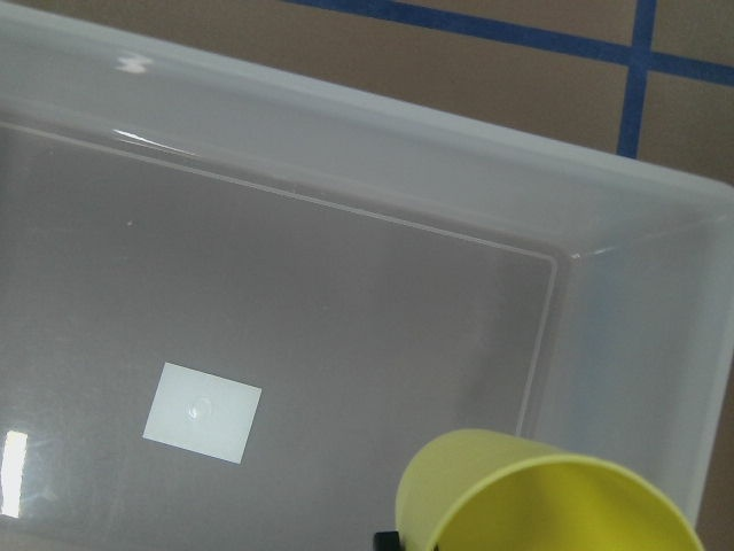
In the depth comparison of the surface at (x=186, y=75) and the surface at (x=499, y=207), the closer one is the surface at (x=186, y=75).
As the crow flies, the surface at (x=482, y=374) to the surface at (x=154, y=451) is 15.3 centimeters.
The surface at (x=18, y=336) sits 23.8 centimeters from the camera.
